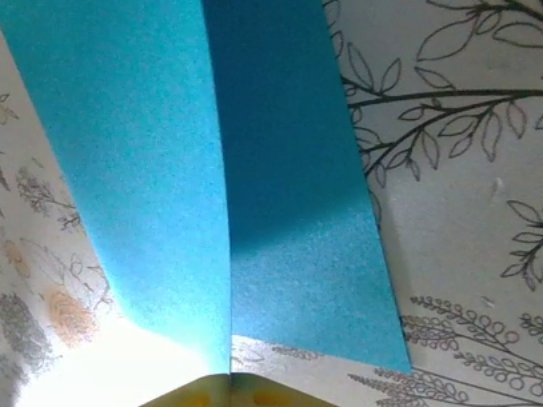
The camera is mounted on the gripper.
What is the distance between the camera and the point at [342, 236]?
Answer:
0.10 metres
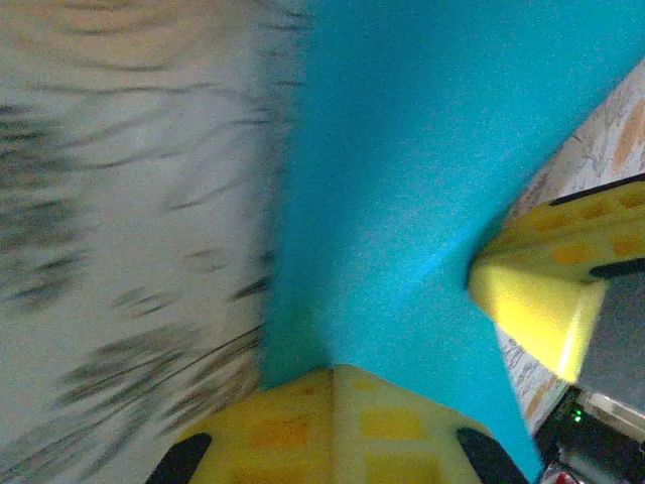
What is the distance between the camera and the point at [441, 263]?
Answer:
0.11 metres
